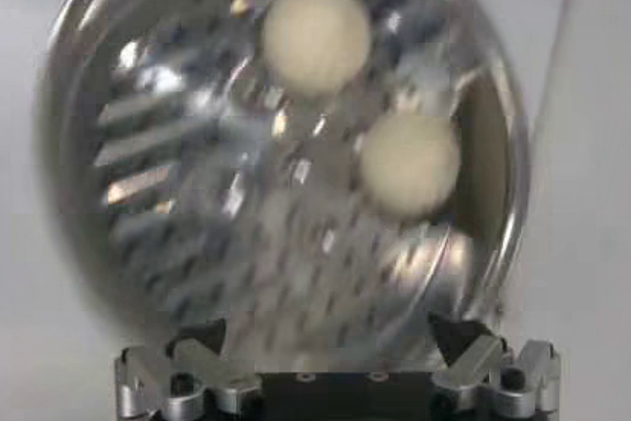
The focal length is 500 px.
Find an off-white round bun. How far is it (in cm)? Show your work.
Position in the image: (314, 25)
Edge pixels: (273, 68), (360, 1)
Apparent size = sqrt((360 - 273)^2 + (68 - 1)^2) = 110 px
Real size ≈ 7.2 cm
Distance from the camera = focal length * real size / apparent size = 500 * 7.2 / 110 = 32.7 cm
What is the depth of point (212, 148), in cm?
33.3
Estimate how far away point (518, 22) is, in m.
0.633
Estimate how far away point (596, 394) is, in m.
0.489
